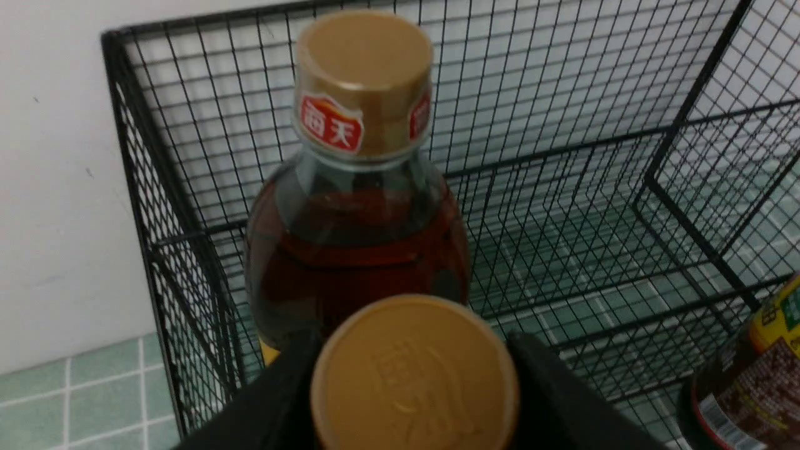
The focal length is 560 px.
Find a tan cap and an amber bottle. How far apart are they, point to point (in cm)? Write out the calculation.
Tan cap: pixel (415, 388), depth ≈ 8.7 cm
Amber bottle: pixel (357, 236), depth ≈ 16.4 cm
Difference across the image ≈ 2.7 cm
Depth difference = 16.4 - 8.7 = 7.7 cm
Straight-line distance = sqrt(difference across the image^2 + depth difference^2) = sqrt(2.7^2 + 7.7^2) = 8.2 cm
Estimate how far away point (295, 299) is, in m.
0.177
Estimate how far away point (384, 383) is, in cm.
8.8
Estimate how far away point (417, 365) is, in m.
0.090
